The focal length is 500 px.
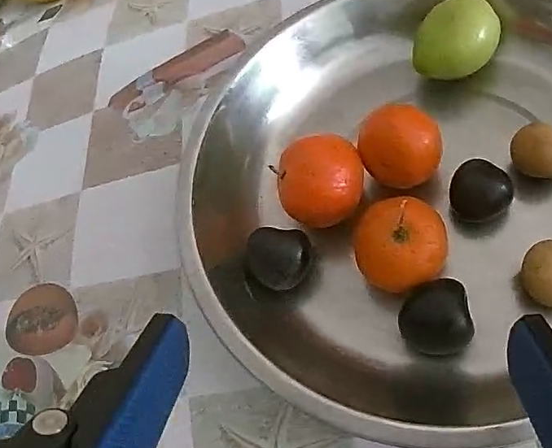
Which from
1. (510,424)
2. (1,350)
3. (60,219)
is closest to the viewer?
(510,424)

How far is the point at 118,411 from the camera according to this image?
8.2 centimetres

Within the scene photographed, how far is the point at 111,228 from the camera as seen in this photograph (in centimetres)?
25.9

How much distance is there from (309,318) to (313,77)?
12.9 centimetres

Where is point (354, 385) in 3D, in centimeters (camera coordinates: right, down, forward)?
(2.8, 6.0, 17.5)

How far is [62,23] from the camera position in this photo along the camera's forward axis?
37.6cm

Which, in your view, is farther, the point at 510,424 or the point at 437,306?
the point at 437,306

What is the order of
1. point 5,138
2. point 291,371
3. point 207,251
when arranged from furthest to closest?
point 5,138, point 207,251, point 291,371

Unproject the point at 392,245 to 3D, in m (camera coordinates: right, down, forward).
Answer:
(0.043, 0.008, 0.181)

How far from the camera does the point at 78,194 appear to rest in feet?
0.912

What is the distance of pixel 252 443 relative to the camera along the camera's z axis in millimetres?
187

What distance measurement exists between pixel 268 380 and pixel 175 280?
3.38 inches

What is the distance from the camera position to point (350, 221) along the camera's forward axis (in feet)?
0.724

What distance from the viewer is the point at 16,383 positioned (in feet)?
0.755

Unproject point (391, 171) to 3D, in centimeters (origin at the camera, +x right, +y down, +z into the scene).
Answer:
(4.7, -2.1, 20.2)

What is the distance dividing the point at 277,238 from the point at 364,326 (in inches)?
1.97

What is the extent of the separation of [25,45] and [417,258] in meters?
0.379

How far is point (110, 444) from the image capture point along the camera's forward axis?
0.249 feet

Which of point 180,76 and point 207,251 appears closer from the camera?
point 207,251

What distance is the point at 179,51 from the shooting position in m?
0.311

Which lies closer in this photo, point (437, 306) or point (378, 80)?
point (437, 306)

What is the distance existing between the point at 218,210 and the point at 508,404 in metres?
0.143

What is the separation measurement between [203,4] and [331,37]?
0.412 ft
